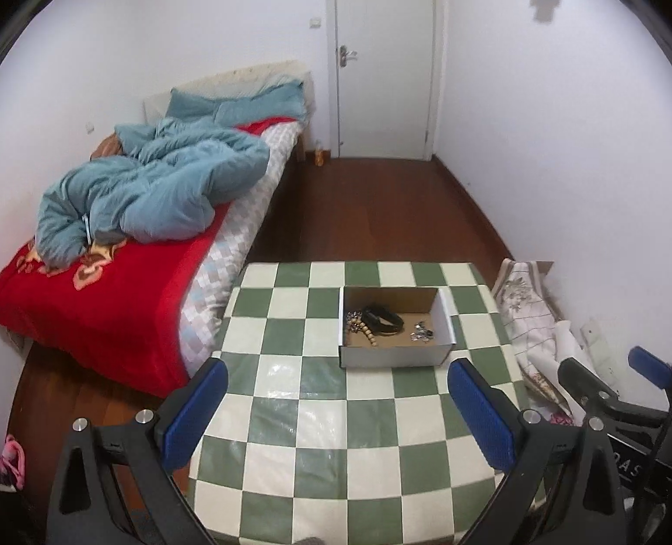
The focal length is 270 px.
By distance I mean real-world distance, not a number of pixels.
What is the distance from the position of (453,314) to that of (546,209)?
33.91 inches

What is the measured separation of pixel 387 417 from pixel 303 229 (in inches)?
49.57

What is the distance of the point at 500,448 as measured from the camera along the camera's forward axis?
6.1 centimetres

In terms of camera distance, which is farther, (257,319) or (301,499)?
(257,319)

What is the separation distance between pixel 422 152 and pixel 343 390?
2415 mm

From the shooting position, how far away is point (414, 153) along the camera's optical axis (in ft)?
7.436

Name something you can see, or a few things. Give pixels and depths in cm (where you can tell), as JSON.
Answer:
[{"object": "checkered counter", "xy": [334, 421], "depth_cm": 36.2}, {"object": "rumpled teal duvet", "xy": [155, 189], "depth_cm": 56.2}, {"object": "red bedspread", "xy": [94, 294]}]

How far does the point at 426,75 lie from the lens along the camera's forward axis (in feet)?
5.619

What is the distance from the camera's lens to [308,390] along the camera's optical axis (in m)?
0.400

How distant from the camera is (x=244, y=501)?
260mm

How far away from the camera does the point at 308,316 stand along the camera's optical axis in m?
0.508

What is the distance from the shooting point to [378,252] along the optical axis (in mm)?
1350

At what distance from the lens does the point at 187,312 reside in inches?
19.08

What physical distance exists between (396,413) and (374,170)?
6.760ft

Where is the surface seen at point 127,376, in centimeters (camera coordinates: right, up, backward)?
(-58.9, -28.8, -54.0)

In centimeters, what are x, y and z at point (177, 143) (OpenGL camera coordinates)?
(-68.3, 56.3, -91.0)

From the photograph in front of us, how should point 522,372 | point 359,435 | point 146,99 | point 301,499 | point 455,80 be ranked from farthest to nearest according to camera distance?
point 146,99 > point 455,80 > point 522,372 > point 359,435 > point 301,499

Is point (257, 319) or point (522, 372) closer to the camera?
point (257, 319)
